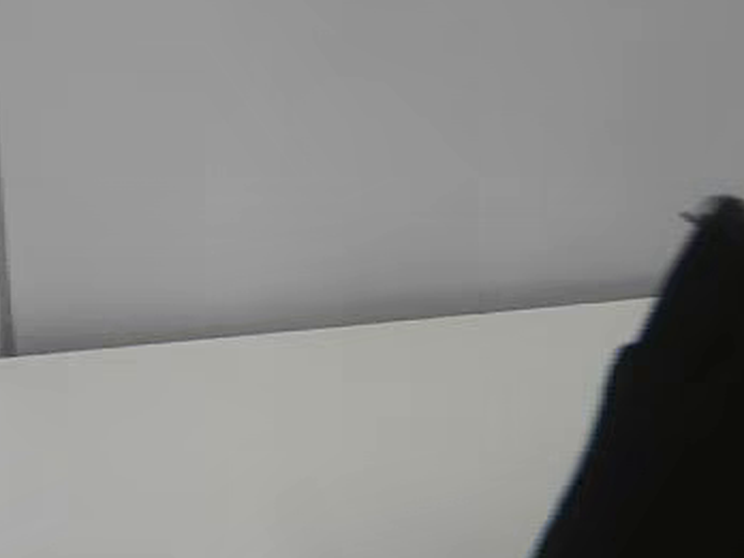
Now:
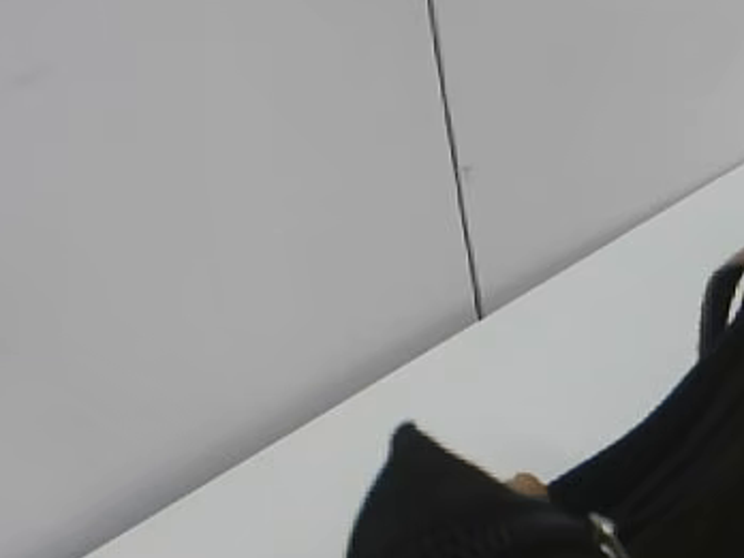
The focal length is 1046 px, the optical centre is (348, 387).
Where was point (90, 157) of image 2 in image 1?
out of view
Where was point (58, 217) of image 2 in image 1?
out of view
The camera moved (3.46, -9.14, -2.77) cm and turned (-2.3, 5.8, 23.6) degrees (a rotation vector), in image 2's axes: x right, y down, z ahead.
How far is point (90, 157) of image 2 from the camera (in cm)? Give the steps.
Match in image 1: out of view, so can't triangulate
Estimated depth ≈ 44.8 cm
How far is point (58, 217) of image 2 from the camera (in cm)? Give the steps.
Match in image 1: out of view, so can't triangulate
Estimated depth ≈ 45.0 cm
